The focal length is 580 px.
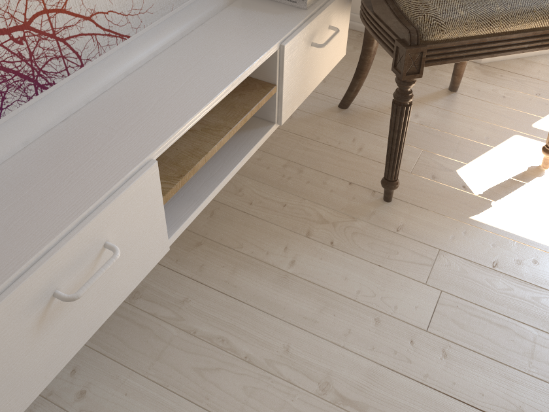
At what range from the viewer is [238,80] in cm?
99

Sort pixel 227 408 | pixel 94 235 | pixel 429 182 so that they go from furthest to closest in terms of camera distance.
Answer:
1. pixel 429 182
2. pixel 227 408
3. pixel 94 235

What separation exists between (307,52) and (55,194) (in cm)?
65

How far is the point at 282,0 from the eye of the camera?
1203 millimetres

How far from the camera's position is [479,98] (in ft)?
5.77

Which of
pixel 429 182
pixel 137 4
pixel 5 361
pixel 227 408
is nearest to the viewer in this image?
pixel 5 361

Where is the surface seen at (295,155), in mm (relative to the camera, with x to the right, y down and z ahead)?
(57, -136, 1539)

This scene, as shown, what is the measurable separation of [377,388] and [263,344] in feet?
0.74

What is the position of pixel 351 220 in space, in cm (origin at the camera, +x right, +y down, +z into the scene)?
(18, 3, 137)

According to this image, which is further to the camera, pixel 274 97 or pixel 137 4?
pixel 274 97

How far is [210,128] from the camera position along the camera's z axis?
1.04m

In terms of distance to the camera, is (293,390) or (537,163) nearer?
(293,390)

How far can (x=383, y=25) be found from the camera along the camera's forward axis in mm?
1220

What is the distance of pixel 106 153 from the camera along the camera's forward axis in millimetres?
832

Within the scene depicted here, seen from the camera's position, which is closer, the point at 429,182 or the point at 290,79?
the point at 290,79

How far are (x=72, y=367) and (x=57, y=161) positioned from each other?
451 mm

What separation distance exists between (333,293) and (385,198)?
1.04ft

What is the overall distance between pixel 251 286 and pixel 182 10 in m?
0.57

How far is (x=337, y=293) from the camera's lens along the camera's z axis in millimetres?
1217

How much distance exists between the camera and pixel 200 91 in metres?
0.95

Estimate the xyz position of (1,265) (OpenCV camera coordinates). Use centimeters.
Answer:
(-31, 7, 68)

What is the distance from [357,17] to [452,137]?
0.68 m

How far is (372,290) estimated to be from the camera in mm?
1222
